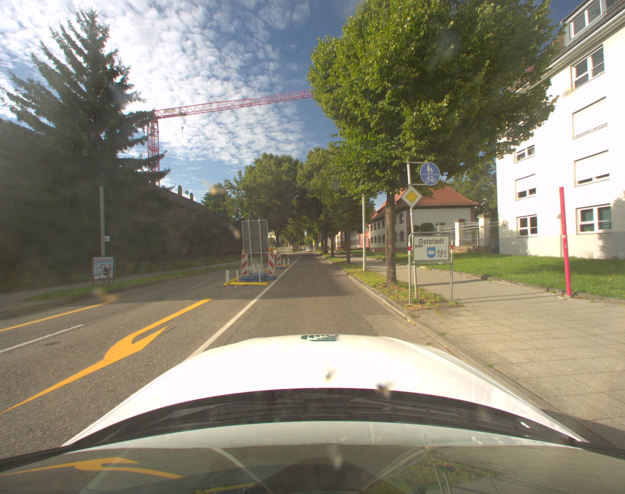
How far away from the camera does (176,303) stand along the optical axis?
6471 mm

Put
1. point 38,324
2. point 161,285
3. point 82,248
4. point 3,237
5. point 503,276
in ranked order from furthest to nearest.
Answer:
point 82,248, point 3,237, point 161,285, point 503,276, point 38,324

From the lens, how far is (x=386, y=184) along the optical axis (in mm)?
7436

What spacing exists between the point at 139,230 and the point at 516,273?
22772 millimetres

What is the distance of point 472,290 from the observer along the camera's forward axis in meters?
6.83

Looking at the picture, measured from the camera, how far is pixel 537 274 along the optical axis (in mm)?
7947

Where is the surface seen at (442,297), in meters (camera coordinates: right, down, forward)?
(3.23, 1.30, 6.02)

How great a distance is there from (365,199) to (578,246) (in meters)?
12.3

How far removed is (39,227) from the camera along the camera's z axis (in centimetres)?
1376

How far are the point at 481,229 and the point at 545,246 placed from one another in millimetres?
5737

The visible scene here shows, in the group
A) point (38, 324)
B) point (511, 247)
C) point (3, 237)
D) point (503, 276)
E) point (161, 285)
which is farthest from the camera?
point (511, 247)

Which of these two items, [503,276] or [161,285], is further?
[161,285]

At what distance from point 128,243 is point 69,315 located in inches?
523

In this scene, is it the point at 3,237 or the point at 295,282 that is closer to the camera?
the point at 295,282

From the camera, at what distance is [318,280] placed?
1070 centimetres

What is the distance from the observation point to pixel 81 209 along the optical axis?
14.9 metres

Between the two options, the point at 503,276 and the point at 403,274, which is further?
the point at 403,274

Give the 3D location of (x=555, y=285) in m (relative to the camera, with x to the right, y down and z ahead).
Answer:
(6.24, 1.03, 6.10)

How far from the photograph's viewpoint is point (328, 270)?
15.1m

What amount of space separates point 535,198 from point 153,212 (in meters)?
27.6

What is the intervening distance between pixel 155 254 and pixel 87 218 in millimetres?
4359

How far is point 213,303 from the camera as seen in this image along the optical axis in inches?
257

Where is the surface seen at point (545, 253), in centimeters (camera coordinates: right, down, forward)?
(1485, 52, 1520)
